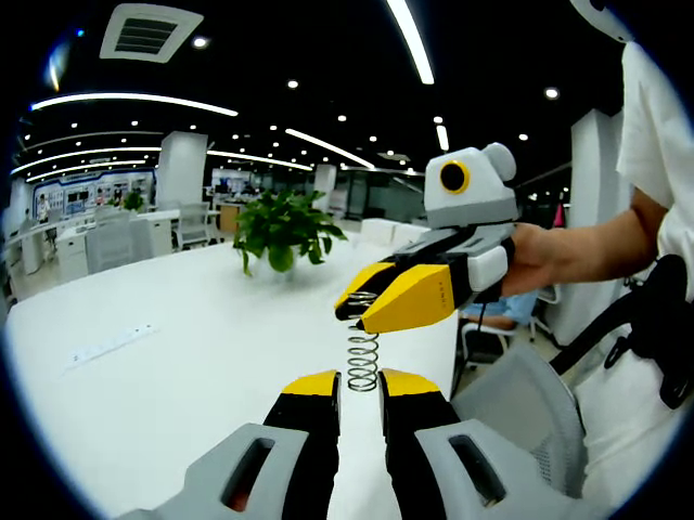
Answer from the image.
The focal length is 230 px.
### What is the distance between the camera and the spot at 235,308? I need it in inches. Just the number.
20.8

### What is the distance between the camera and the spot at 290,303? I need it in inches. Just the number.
23.6

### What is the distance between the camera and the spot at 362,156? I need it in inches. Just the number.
214.7

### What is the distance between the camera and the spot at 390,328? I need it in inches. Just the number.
3.8

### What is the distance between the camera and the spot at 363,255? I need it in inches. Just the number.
47.2

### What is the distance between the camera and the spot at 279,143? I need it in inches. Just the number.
210.8

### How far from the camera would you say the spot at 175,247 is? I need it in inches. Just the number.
89.2

